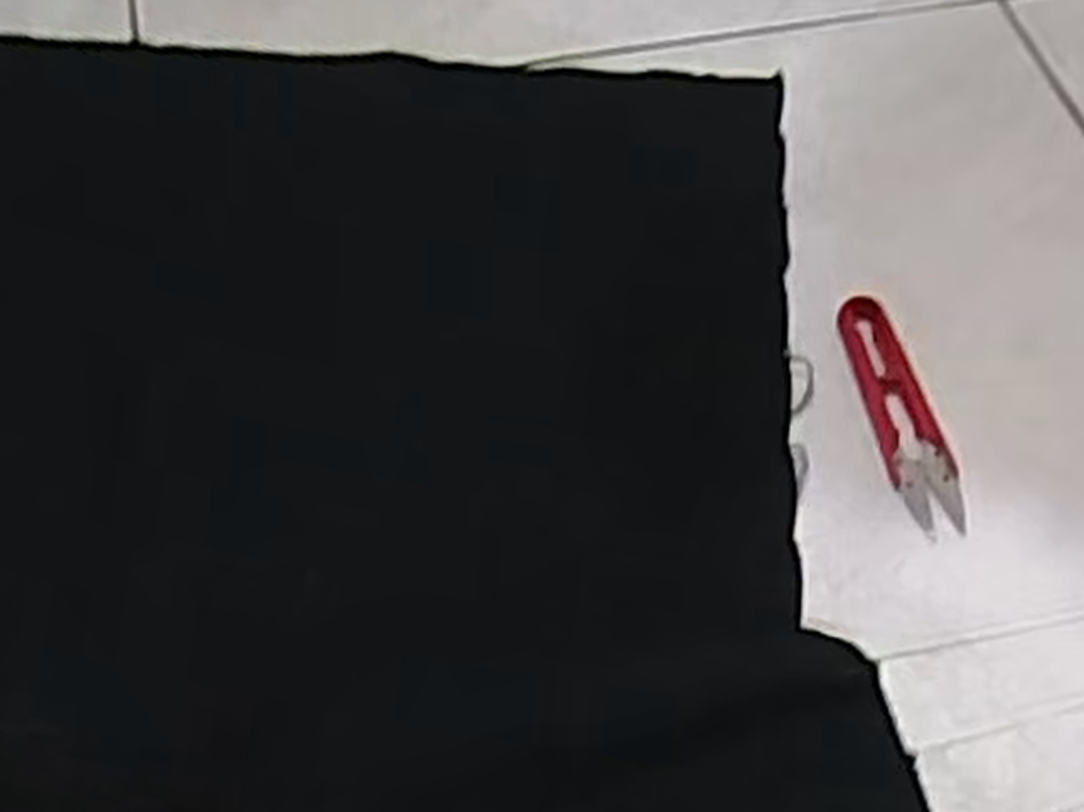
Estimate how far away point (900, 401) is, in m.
0.492
